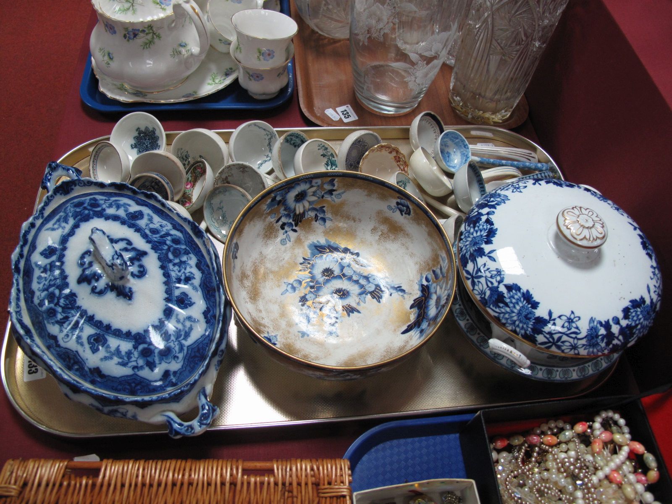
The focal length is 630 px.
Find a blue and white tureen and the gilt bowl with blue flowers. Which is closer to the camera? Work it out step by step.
Blue and white tureen: at (121, 302), depth ≈ 52.0 cm
Gilt bowl with blue flowers: at (338, 274), depth ≈ 68.2 cm
Comparison: 52.0 < 68.2
Closer: blue and white tureen
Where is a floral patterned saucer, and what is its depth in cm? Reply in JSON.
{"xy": [183, 92], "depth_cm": 82.9}
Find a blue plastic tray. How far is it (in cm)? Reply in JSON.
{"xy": [407, 452], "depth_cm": 61.9}
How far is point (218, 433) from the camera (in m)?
0.61
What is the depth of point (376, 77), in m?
0.86
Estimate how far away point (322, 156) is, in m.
0.75
